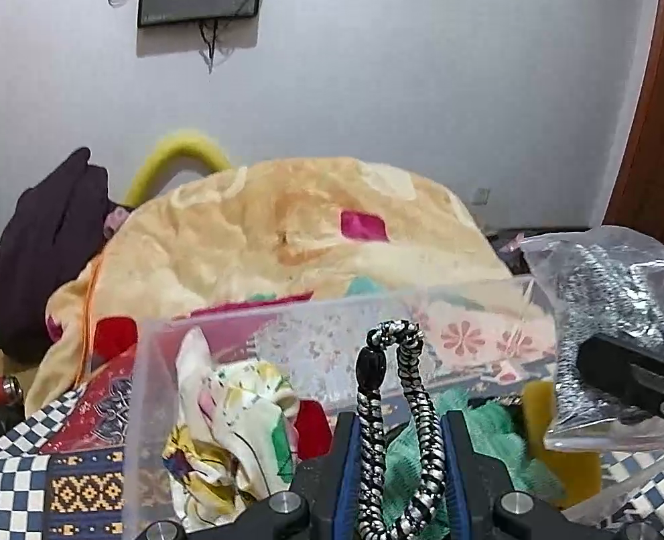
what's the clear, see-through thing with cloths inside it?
a plastic storage bin
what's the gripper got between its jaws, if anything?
a black and white braided cord loop
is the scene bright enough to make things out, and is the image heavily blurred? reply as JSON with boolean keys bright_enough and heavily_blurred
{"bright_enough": true, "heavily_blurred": false}
Which sits further from the lens, the spot at pixel (238, 45) or the yellow sponge at pixel (540, 407)? Answer in a sentence.
In this photo, of the yellow sponge at pixel (540, 407) and the spot at pixel (238, 45), the more distant one is the spot at pixel (238, 45).
